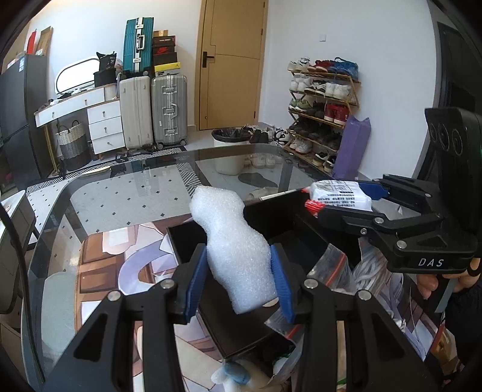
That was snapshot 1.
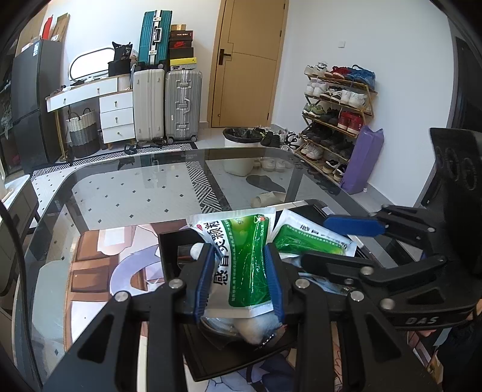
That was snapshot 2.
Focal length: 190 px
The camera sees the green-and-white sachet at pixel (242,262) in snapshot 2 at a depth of 116 mm.
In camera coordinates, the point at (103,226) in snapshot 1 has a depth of 240 mm.
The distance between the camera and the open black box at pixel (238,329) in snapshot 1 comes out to 146 mm.
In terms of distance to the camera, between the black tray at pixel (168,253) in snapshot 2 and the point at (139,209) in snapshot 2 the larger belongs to the point at (139,209) in snapshot 2.
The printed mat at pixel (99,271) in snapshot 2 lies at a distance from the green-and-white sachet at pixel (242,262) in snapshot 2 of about 186 mm.
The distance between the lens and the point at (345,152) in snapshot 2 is 1337 mm.
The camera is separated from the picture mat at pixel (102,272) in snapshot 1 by 173 mm.
